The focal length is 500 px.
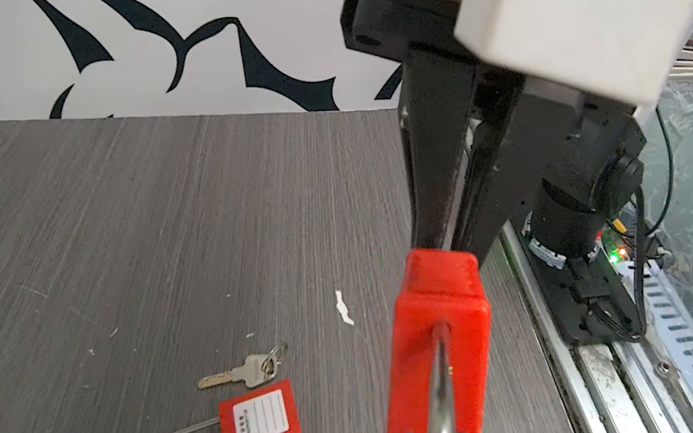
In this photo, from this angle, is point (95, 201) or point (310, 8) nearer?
point (95, 201)

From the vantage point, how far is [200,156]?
56.4 centimetres

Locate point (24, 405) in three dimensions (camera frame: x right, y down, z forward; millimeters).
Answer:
(-205, 113, 376)

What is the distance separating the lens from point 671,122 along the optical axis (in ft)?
1.917

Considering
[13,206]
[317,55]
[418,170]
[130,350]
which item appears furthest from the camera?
[317,55]

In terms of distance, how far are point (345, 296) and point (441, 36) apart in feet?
1.014

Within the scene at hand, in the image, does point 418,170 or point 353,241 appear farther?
point 353,241

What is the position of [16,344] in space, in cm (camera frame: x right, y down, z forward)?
(-22.9, 8.3, 40.8)

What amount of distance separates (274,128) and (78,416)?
331 mm

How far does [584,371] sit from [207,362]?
0.921ft

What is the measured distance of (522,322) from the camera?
0.399 metres

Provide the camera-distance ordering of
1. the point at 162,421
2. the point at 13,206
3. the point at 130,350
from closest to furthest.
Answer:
1. the point at 162,421
2. the point at 130,350
3. the point at 13,206

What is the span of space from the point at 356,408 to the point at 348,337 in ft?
0.177

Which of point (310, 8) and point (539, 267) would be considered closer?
point (539, 267)

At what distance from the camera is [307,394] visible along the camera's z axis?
0.368 meters

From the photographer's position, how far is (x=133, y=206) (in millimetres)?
511

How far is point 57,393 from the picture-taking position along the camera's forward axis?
38.0 centimetres

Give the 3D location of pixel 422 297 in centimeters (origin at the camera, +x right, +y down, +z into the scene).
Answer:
(1.7, 1.6, 10.6)

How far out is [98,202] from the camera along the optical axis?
1.688 ft

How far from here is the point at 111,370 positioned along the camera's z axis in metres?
0.389

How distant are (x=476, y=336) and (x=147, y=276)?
39.4 cm

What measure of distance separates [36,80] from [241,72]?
9.15 inches

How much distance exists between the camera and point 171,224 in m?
0.490
